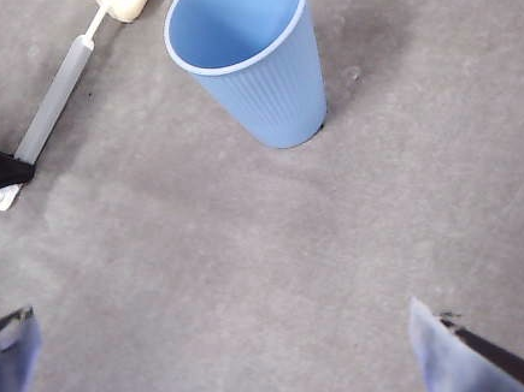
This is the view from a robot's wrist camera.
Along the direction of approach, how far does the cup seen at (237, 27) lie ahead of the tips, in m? 0.257
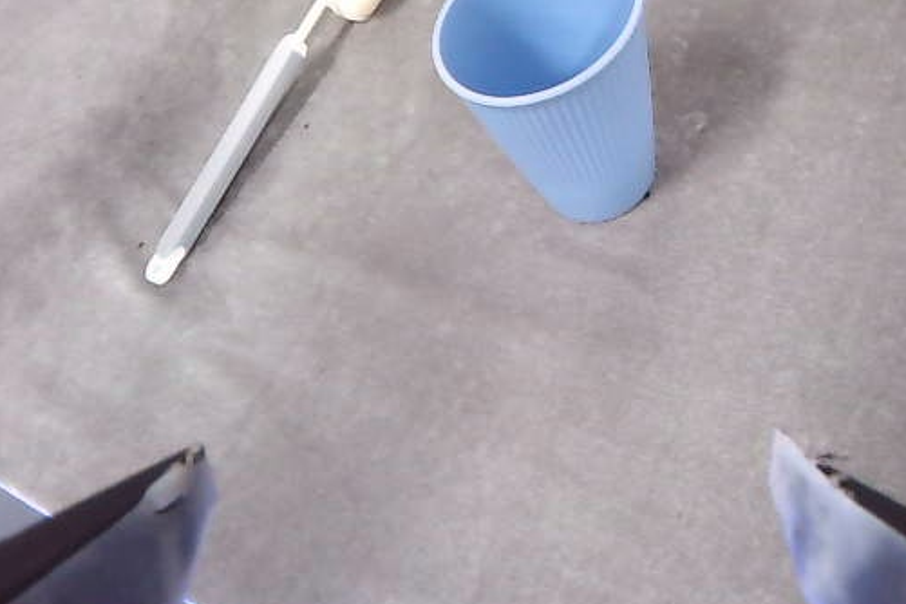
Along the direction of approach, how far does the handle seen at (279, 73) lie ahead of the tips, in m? 0.396
